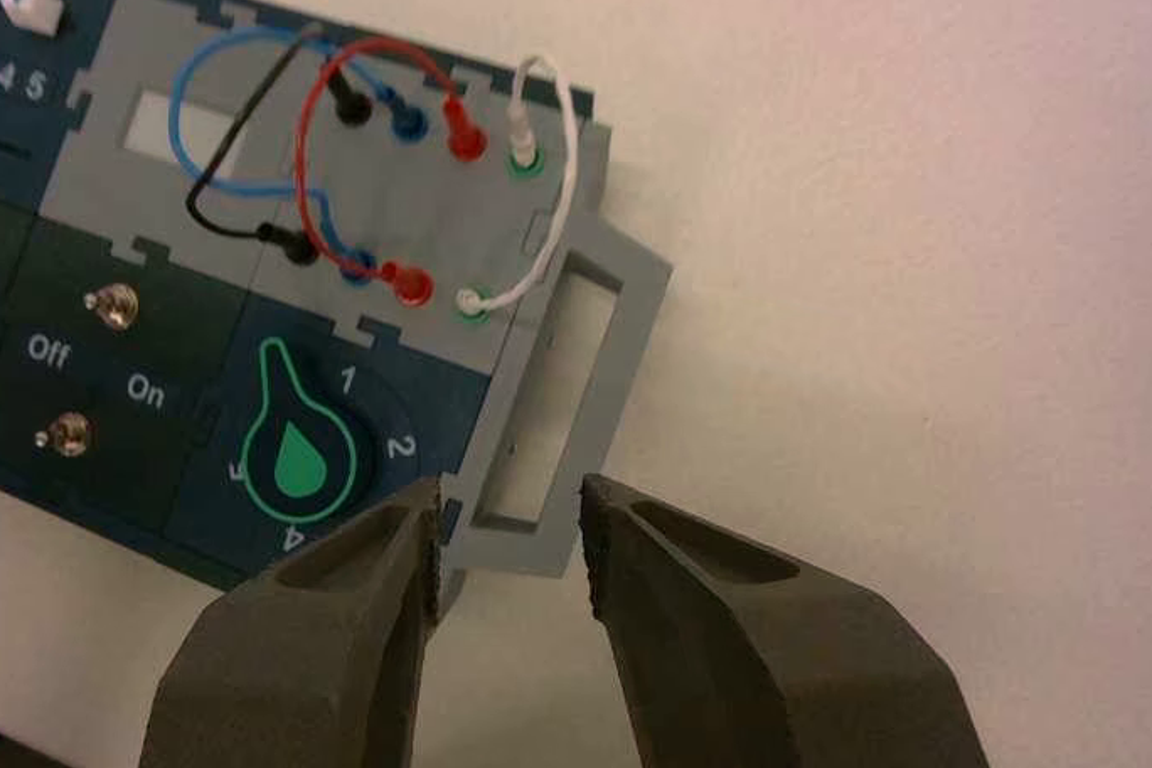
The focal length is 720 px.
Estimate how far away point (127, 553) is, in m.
0.37
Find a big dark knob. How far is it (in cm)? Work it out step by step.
Location: (300, 462)
Edges: (245, 476), (327, 404)
Apparent size = √((327 − 245)² + (476 − 404)²) = 109 px
True size ≈ 3.9 cm
Depth = focal length × true size / apparent size = 720 × 3.9 / 109 = 25.8 cm
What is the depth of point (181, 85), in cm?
28.9
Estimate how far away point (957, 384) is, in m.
0.32
